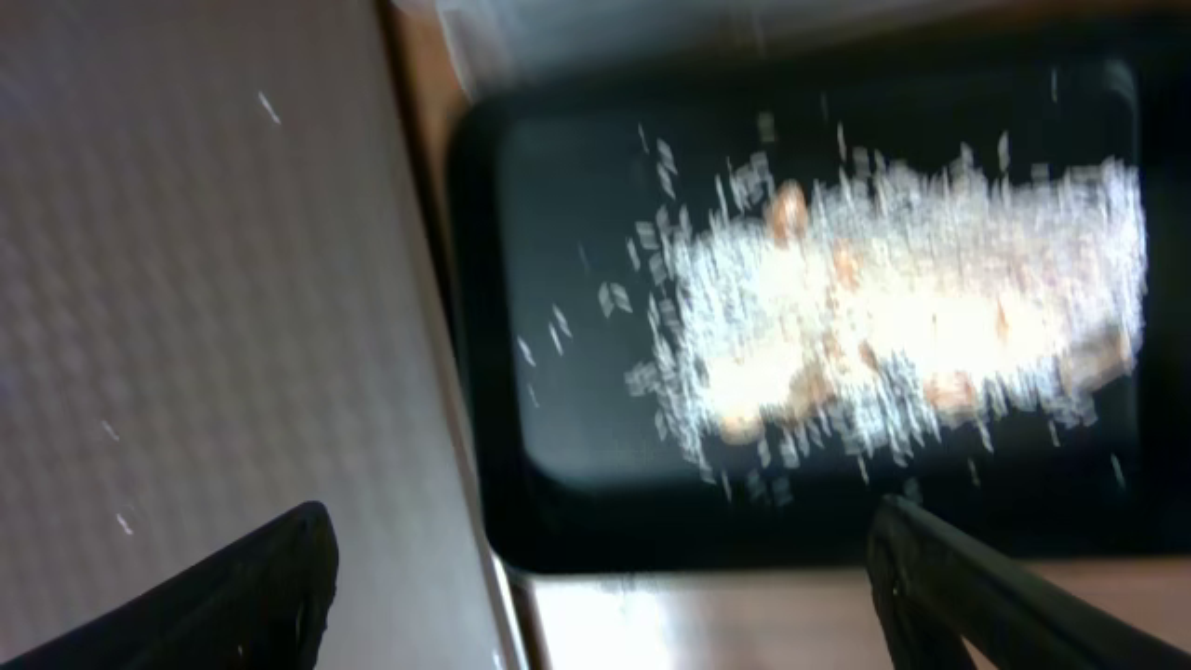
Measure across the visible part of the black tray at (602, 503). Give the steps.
Real size ≈ 18.8 cm
Opposite edges: (816, 56), (836, 562)
Size in the image = sqrt((836 - 816)^2 + (562 - 56)^2) = 506 px
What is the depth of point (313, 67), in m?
0.252
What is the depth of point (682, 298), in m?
0.248
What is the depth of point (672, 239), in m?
0.246
